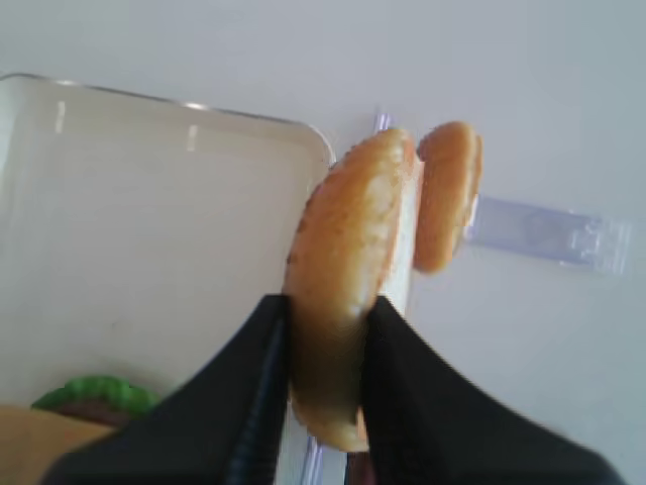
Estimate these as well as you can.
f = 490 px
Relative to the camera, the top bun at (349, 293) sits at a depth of 10.7 cm.
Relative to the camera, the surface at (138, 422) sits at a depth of 6.8 cm.
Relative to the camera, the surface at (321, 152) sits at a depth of 34.5 cm.
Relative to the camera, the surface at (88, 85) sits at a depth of 35.2 cm.
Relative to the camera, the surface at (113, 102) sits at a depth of 35.2 cm.
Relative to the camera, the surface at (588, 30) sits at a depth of 33.6 cm.
